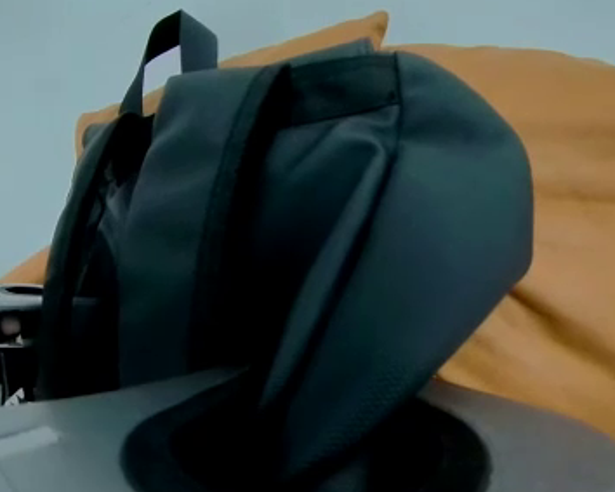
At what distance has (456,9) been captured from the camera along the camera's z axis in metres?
0.25

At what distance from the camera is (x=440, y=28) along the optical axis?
26.6 cm

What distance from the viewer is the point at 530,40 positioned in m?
0.23

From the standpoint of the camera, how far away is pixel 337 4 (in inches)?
11.36

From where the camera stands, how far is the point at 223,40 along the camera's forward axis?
1.178 ft

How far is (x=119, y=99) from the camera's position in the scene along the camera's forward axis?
47.4 centimetres
